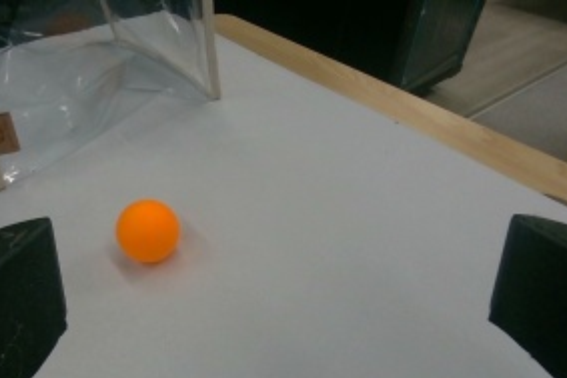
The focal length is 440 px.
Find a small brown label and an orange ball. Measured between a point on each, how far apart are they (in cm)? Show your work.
Small brown label: at (1, 123), depth: about 31.2 cm
Orange ball: at (147, 223), depth: about 26.6 cm
Difference across the image: about 13.8 cm
Depth difference = 31.2 - 26.6 = 4.6 cm
Straight-line distance = sqrt(difference across the image^2 + depth difference^2) = sqrt(13.8^2 + 4.6^2) = 14.5 cm
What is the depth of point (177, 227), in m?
0.279
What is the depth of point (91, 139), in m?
0.390
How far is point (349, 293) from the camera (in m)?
0.274
